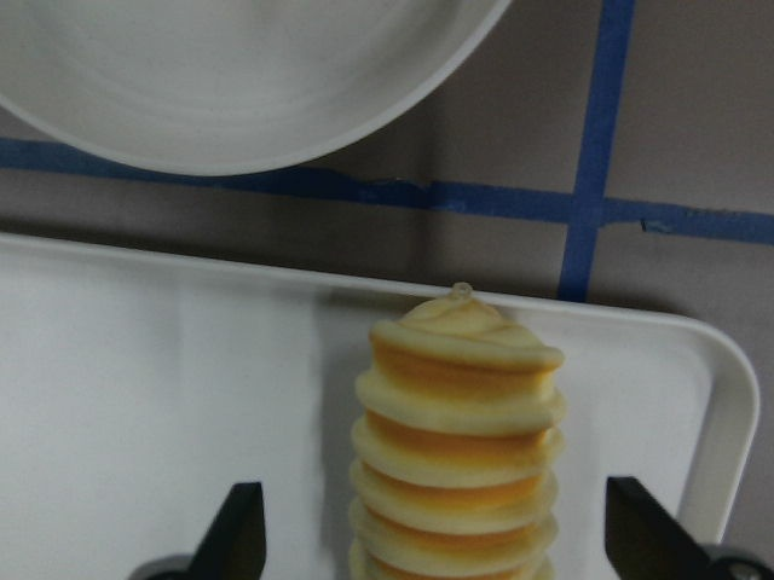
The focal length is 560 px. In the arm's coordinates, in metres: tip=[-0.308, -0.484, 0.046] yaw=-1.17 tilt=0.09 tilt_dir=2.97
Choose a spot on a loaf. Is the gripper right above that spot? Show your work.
Loaf: pixel (460, 435)
Spot straight below the gripper: (432, 496)
Gap right in the picture ≈ 0.008 m
Gap up in the picture ≈ 0.019 m
Picture right, in the arm's axes = (cos(yaw), sin(yaw)) = (cos(-1.17), sin(-1.17)) = (0.390, -0.921)
Picture up, in the arm's axes = (-sin(yaw), cos(yaw)) = (0.921, 0.390)
Move = gap right * picture right + gap up * picture up = 0.008 * (0.390, -0.921) + 0.019 * (0.921, 0.390) = (0.021, 0.000) m
Goal = tip + move = (-0.308, -0.484) + (0.021, 0.000) = (-0.287, -0.484) m
Distance to move = sqrt(0.021^2 + 0.000^2) = 0.021 m
Lined up (within 0.02 m)? 0.021 >= 0.02, so no
